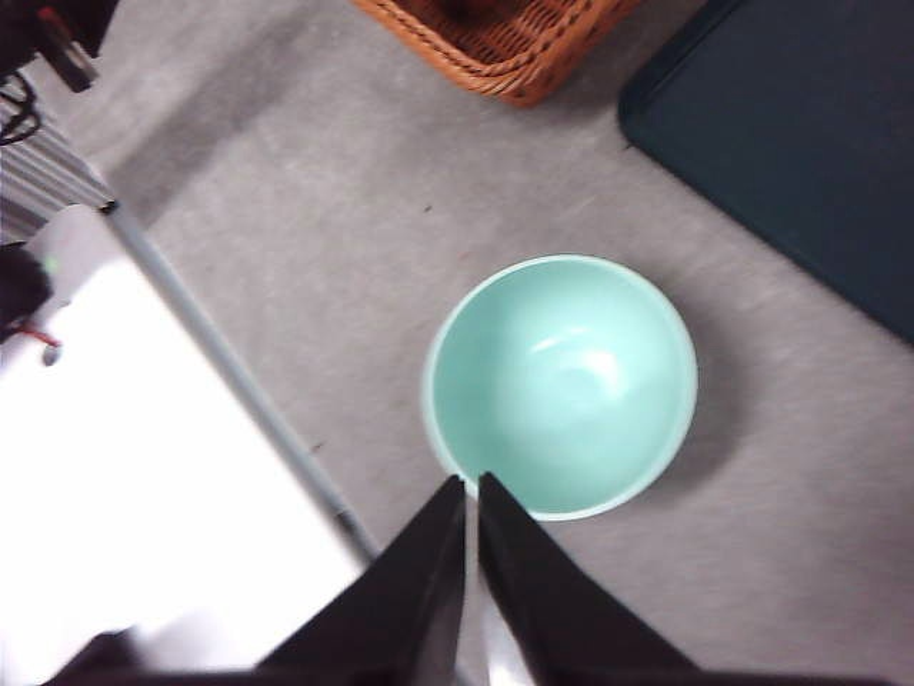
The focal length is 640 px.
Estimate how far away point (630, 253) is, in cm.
35.1
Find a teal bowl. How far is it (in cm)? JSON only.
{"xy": [560, 385], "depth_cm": 33.2}
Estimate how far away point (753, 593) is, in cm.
28.6
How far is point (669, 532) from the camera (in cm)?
30.5
